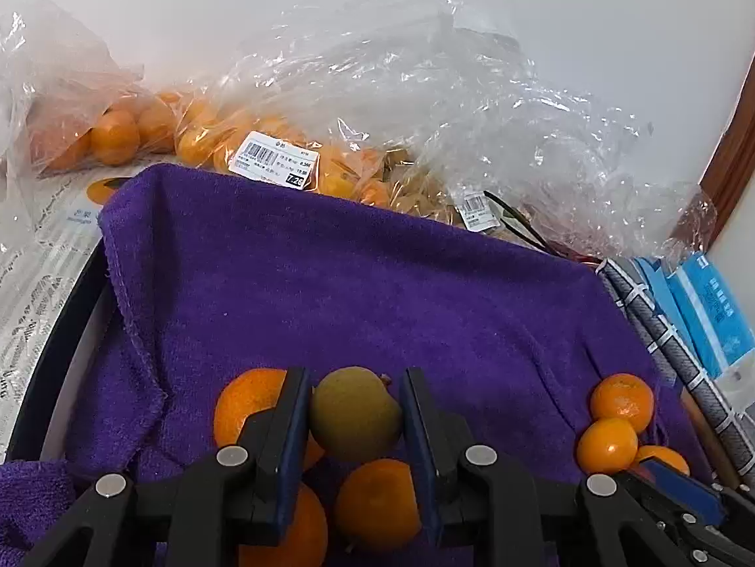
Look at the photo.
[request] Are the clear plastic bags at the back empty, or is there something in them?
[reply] Some have fruit inside
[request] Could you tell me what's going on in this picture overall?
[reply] A black gripper is over a surface covered with purple cloth, with a greenish-brown round fruit between its jaws. Several orange fruits rest on the cloth nearby. Behind it are clear plastic bags, some with more orange fruit and white barcode labels.
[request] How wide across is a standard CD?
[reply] 12 centimetres
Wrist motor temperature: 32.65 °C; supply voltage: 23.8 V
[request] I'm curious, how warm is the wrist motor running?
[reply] 32.65 °C
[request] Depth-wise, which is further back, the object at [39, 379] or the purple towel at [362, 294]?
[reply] purple towel
